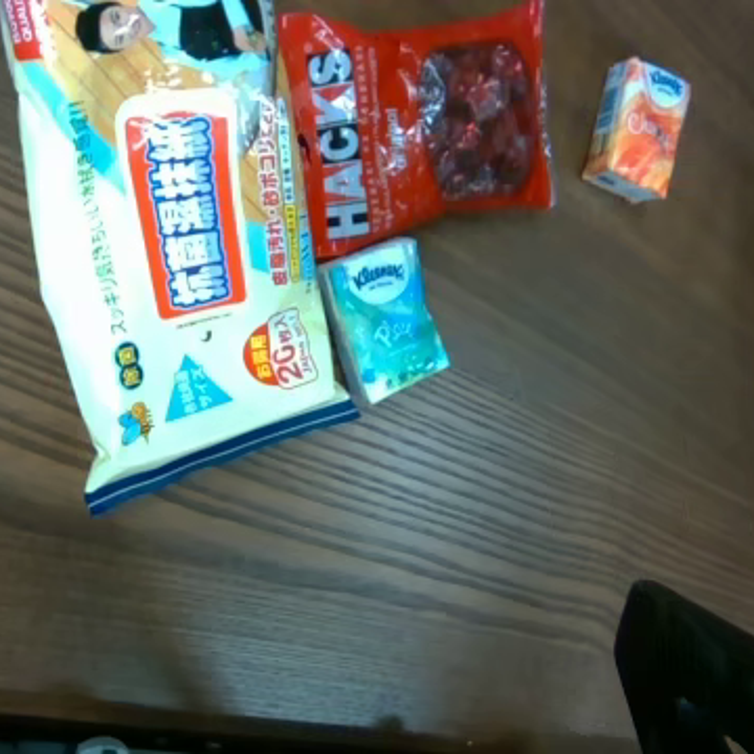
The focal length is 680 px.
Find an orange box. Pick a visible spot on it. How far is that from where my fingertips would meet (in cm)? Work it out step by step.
Where the fingertips would meet: pixel (273, 619), depth ≈ 9.5 cm
Orange box: pixel (644, 105), depth ≈ 41.0 cm
Forward = object depth - fingertip depth = 41.0 - 9.5 = 31.5 cm
Right of the fingertips ≈ 22.2 cm
Down from the fingertips ≈ -20.0 cm
Total distance = √(forward² + right² + down²) = √(31.5² + 22.2² + (-20.0)²) = 43.4 cm
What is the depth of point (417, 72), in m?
0.33
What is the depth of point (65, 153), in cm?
25.6
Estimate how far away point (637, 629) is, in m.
0.09
